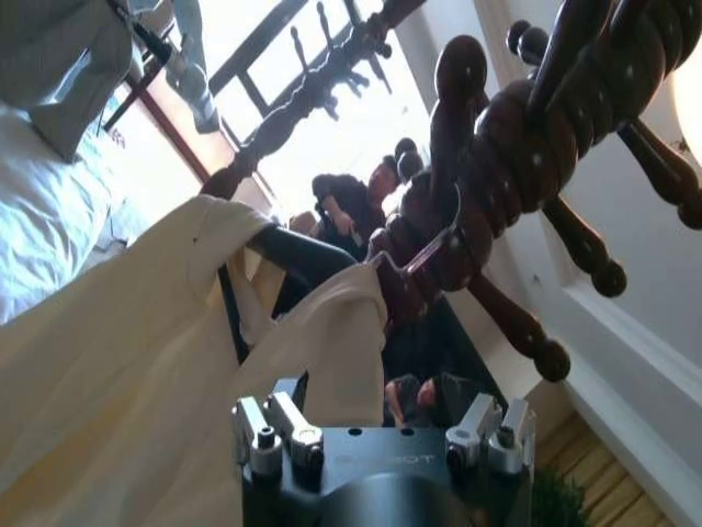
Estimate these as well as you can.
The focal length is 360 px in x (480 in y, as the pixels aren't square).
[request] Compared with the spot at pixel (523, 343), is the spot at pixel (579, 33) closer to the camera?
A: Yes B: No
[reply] A
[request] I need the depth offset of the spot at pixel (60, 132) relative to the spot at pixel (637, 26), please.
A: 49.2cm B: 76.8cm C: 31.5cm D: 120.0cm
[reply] B
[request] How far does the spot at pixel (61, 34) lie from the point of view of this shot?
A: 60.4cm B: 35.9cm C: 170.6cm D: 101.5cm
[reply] D
